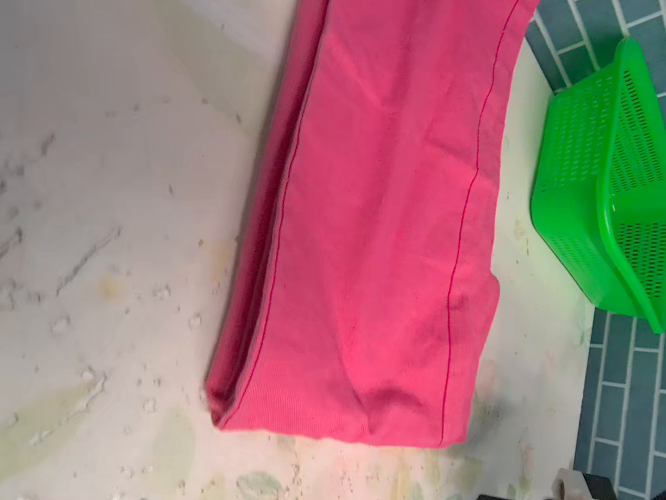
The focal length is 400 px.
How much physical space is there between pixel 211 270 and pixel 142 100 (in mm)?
92

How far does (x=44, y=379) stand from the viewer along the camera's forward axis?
7.38 inches

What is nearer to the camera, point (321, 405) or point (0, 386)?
point (0, 386)

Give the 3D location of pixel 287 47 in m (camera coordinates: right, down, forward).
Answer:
(-0.031, -0.128, 0.287)

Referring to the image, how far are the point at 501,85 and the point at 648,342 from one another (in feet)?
1.77

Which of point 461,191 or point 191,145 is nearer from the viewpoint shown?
point 191,145

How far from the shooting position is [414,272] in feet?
1.09

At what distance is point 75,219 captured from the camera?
0.20 meters

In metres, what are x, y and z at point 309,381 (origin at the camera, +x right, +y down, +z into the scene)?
(-0.015, 0.080, 0.254)

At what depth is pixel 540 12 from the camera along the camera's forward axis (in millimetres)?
526

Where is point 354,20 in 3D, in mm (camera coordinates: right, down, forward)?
(16, -153, 302)

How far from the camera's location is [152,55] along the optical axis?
22.8cm

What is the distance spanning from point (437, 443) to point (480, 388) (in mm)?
118

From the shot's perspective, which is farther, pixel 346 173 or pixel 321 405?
pixel 346 173

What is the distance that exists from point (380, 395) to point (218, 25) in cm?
25.9

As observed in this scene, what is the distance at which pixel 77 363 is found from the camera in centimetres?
19.6

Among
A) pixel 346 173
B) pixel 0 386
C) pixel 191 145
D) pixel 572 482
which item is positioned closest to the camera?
pixel 0 386

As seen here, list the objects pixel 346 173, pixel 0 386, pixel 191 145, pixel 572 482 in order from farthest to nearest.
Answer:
pixel 572 482
pixel 346 173
pixel 191 145
pixel 0 386

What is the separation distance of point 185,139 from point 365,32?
0.523 ft

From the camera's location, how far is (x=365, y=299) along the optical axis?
0.953ft

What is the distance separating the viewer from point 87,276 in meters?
0.20

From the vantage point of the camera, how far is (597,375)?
26.90 inches

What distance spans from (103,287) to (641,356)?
31.42 inches
